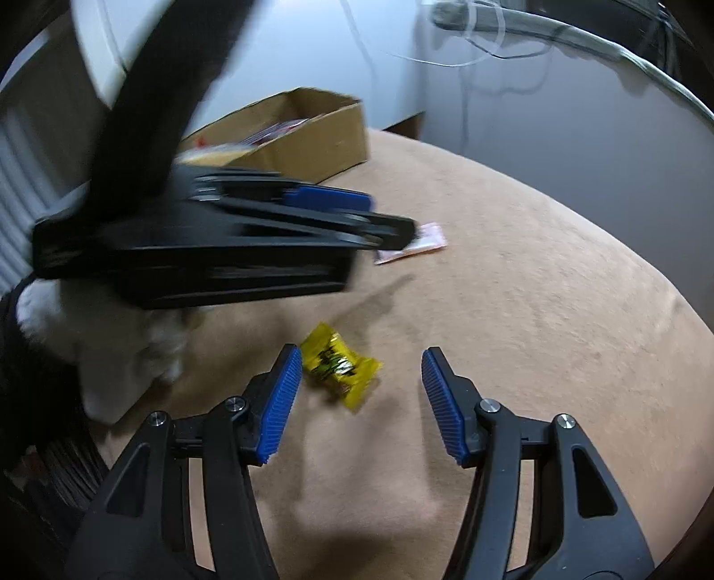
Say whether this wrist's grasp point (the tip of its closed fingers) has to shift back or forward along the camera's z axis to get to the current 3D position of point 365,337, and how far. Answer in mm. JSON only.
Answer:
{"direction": "forward", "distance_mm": 20}

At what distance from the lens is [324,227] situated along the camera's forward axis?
0.094 meters

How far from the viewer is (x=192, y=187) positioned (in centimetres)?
9.5

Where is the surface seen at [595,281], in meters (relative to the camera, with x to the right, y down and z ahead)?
(0.168, 0.000, 0.142)

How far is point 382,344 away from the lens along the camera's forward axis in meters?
0.145

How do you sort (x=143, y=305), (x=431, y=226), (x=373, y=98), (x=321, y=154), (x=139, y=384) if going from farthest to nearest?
(x=373, y=98) → (x=321, y=154) → (x=431, y=226) → (x=139, y=384) → (x=143, y=305)

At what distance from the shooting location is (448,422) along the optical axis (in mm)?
79

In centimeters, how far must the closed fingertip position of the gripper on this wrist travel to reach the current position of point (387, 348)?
2.0

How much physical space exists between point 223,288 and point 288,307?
97mm

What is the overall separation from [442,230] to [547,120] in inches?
19.97

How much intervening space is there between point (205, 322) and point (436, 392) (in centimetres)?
15.2

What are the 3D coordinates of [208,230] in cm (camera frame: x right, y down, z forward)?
(-4.2, -1.4, 6.8)

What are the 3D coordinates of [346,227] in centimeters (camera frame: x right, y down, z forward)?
(-0.4, -2.0, 10.1)

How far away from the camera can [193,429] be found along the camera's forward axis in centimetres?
5.9

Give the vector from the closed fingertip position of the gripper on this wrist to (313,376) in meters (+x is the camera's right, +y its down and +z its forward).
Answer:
(-0.025, 0.014, 0.010)

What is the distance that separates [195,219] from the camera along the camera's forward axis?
0.232 ft

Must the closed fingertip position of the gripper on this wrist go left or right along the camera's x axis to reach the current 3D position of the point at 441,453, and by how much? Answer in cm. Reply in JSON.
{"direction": "right", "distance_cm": 3.8}

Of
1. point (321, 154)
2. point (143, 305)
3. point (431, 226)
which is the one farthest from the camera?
point (321, 154)

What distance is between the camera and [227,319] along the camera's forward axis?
16.6cm

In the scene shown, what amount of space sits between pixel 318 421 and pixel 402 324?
0.069 metres

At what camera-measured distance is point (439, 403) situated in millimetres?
91

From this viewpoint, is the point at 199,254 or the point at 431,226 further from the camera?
the point at 431,226

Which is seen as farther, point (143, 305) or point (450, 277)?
point (450, 277)

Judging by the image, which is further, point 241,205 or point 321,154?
point 321,154

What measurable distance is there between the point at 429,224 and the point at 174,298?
0.168m

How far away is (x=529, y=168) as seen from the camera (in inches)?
20.56

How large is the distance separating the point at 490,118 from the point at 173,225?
0.688 metres
